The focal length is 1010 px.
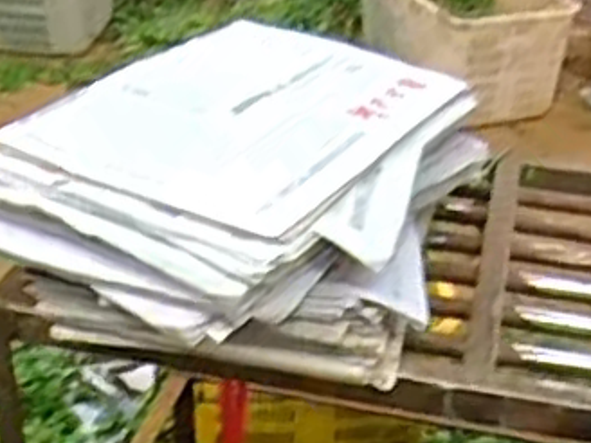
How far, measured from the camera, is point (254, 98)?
3.249 feet

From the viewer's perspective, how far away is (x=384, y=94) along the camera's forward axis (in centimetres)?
101.7

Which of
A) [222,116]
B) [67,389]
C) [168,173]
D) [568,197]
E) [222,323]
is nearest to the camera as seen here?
[222,323]

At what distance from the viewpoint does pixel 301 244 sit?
771mm

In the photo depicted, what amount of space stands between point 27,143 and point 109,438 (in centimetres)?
113.7

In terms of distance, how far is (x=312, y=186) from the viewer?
83.8cm

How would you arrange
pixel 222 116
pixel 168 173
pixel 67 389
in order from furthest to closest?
pixel 67 389, pixel 222 116, pixel 168 173

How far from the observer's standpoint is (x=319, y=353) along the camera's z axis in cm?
79.9

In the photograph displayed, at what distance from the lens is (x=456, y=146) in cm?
106.1

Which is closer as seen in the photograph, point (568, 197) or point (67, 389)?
point (568, 197)

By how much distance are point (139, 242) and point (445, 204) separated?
46.2 cm

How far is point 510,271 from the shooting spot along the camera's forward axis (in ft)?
3.254

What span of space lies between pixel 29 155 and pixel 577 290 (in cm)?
54.2

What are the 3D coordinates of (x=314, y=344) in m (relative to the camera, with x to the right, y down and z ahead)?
(0.015, 0.097, 0.796)

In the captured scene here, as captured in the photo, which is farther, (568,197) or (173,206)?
(568,197)

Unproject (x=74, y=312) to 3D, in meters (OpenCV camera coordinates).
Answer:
(-0.180, 0.074, 0.839)

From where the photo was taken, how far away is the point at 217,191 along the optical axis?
829 millimetres

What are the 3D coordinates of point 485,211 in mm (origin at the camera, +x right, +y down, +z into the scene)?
(203, -11, 1076)

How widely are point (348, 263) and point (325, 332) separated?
0.202ft

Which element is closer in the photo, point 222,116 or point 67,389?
point 222,116

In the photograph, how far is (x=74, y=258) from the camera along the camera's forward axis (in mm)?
799

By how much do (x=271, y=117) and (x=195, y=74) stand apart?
109 millimetres

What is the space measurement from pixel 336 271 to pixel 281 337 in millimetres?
73
